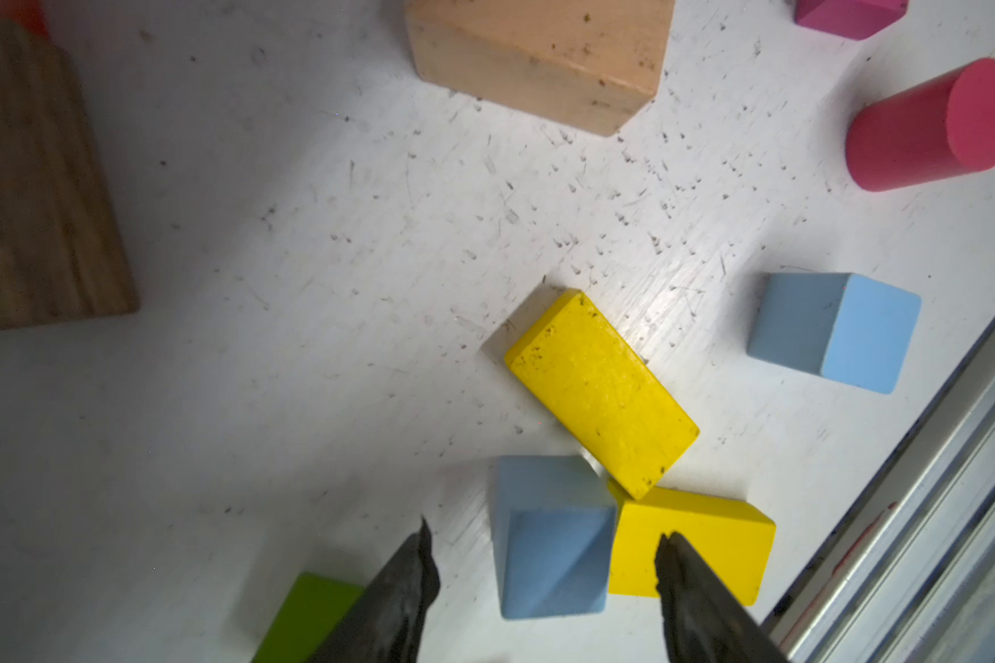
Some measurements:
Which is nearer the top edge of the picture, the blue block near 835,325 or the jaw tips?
the blue block near 835,325
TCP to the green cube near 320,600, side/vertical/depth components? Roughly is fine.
left by 7 centimeters, down by 3 centimeters and forward by 0 centimeters
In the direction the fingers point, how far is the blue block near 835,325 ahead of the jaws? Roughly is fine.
4 centimeters
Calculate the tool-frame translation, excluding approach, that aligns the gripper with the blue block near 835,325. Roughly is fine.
right by 8 centimeters and up by 4 centimeters
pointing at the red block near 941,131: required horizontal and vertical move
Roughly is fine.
right by 12 centimeters and up by 9 centimeters
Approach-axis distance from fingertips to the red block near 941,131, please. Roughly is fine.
6 centimeters
